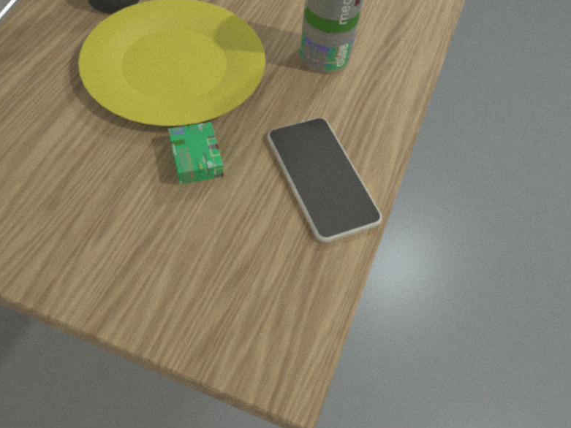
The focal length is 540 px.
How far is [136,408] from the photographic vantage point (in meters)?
1.332

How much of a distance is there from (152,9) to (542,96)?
5.786 feet

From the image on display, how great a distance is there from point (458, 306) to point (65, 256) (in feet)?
4.149

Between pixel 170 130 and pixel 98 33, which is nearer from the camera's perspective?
pixel 170 130

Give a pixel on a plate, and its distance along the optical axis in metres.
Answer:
(172, 62), 0.664 metres

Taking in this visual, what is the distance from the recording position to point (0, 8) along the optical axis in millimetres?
682

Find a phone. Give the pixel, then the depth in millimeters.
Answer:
(323, 180), 580 millimeters

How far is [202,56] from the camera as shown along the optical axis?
2.211 ft

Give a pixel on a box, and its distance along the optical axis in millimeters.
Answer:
[196, 153], 570 millimeters

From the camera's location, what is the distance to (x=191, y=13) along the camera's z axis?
2.314ft

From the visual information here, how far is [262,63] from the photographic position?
66.1 cm

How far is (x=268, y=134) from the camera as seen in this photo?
60.9cm

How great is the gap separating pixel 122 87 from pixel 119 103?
0.030 meters

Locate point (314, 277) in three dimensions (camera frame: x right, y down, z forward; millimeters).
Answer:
(28, 61, 526)

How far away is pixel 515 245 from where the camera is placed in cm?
167.2

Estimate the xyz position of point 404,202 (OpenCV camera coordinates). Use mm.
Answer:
(380, -36, 1726)

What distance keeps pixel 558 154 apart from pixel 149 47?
1.651 meters

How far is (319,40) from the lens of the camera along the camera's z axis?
2.091 feet

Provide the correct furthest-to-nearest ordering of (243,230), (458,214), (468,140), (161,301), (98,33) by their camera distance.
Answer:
(468,140) → (458,214) → (98,33) → (243,230) → (161,301)

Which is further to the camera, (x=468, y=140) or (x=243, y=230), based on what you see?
(x=468, y=140)
